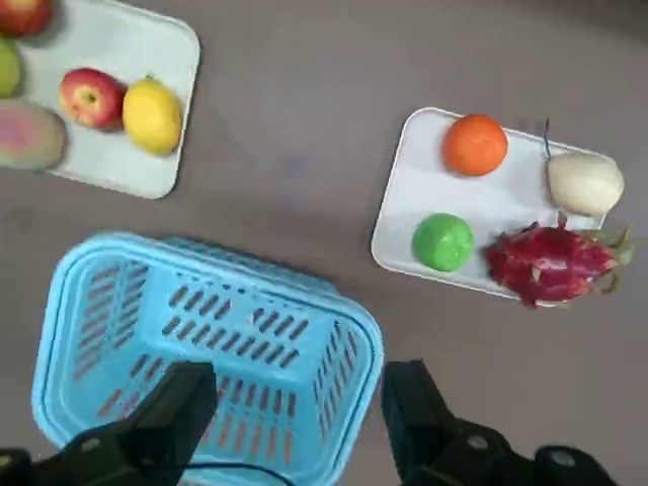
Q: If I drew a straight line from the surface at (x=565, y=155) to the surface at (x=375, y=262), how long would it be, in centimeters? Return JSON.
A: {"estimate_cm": 28.3}
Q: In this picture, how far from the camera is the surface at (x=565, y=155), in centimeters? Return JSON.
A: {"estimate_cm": 50.3}
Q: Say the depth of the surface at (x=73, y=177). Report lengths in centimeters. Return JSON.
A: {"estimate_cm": 50.6}
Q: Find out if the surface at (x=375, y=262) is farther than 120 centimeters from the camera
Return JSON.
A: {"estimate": false}
